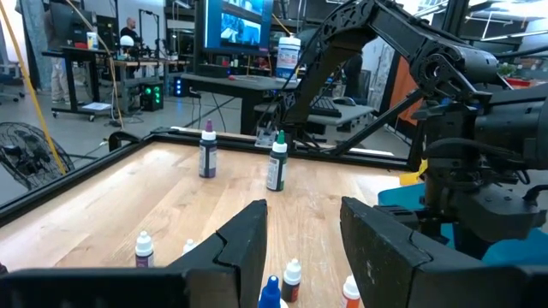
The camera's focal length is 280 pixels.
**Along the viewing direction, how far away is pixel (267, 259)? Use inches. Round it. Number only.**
14

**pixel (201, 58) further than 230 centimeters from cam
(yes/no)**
no

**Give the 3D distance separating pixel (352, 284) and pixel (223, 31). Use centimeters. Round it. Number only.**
126

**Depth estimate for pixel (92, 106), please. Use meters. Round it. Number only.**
3.48

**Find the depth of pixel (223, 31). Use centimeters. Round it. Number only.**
127

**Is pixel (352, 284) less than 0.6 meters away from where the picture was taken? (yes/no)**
yes

